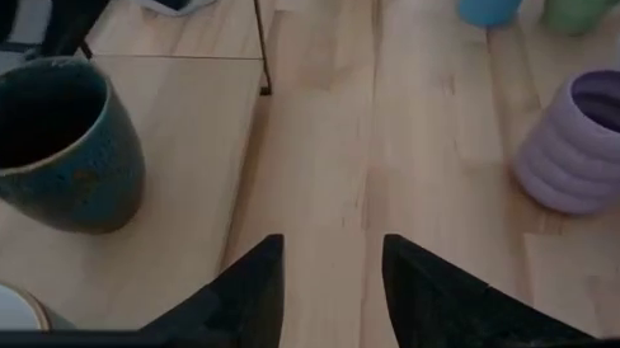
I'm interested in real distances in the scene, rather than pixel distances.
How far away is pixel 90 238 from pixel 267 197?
6.16 inches

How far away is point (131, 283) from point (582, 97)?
0.40 metres

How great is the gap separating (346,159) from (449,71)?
7.23 inches

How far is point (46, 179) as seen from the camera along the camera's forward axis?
0.773ft

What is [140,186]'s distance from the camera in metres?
0.32

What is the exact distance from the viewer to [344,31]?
547 millimetres

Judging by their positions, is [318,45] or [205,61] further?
[318,45]

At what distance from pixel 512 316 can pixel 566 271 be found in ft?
1.14

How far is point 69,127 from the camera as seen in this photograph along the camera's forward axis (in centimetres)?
29.7

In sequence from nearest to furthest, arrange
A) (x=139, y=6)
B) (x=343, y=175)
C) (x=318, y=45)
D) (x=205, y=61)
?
(x=343, y=175), (x=205, y=61), (x=318, y=45), (x=139, y=6)

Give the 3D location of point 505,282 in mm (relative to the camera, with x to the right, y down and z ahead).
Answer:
(164, 92, 345)

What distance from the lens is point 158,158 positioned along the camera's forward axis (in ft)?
1.22

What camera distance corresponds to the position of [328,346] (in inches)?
12.48

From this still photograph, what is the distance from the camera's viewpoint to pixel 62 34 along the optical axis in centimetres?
27.6

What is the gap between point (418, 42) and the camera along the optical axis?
531 mm

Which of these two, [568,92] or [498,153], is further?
[498,153]

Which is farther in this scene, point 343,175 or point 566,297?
point 343,175

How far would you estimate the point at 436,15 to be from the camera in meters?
0.56

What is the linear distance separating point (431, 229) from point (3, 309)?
1.042 feet

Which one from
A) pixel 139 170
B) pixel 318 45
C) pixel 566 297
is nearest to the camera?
pixel 139 170

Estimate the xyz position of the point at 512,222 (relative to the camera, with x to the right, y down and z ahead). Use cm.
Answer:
(18.6, 4.5, 37.8)

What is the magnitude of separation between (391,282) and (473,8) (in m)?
0.53

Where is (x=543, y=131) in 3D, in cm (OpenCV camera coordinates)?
(19.6, -3.6, 34.9)
